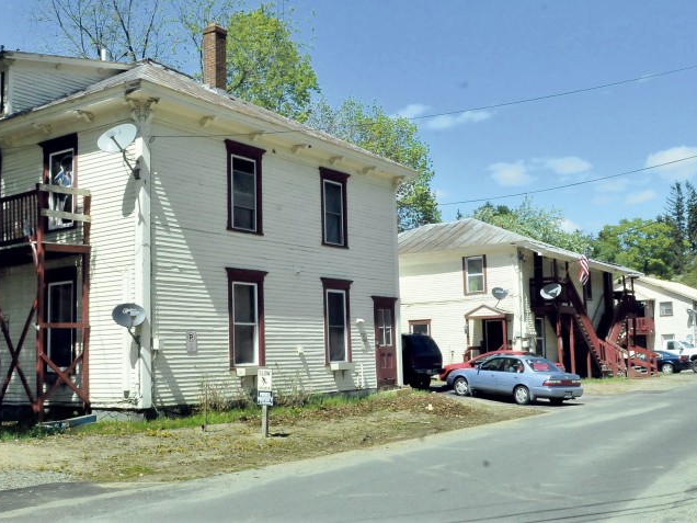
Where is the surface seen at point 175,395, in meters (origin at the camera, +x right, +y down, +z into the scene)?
(-3.74, 2.90, 17.06)

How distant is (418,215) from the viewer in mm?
63464

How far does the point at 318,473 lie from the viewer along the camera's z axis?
1136 cm

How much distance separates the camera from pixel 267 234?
2020 centimetres

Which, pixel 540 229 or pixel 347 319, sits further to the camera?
pixel 540 229

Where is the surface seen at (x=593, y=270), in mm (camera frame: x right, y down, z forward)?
(13497, 482, 43571)

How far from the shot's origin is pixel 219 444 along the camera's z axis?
14.4 metres

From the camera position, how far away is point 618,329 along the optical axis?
42111 mm

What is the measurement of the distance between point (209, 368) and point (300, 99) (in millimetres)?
29029

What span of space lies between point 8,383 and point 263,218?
23.4 feet

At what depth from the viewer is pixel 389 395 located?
2298 centimetres

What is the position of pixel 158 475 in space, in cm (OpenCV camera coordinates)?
(-280, 315, 1158)

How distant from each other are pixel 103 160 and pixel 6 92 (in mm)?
3979

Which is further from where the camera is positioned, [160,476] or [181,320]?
[181,320]

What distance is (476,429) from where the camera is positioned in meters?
17.4

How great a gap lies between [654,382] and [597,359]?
8.69ft

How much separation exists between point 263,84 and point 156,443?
31.1 metres

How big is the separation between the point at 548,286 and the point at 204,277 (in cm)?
1968

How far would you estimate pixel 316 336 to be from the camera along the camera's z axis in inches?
844

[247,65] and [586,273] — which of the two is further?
[247,65]

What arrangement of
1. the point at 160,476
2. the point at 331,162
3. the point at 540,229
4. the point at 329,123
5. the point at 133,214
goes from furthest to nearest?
1. the point at 540,229
2. the point at 329,123
3. the point at 331,162
4. the point at 133,214
5. the point at 160,476

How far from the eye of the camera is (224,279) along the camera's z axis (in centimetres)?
1871

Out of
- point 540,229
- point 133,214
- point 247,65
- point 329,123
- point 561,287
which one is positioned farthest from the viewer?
point 540,229
